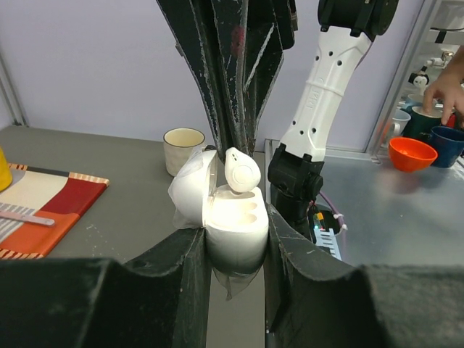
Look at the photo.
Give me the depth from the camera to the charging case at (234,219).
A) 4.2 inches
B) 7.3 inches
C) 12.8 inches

A

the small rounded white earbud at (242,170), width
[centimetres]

1.6 centimetres.

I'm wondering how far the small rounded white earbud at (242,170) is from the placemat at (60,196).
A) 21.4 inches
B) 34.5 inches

A

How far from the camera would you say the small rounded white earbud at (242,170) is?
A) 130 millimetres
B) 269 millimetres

A

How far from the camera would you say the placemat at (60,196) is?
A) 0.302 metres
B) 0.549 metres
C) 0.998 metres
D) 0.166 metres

B

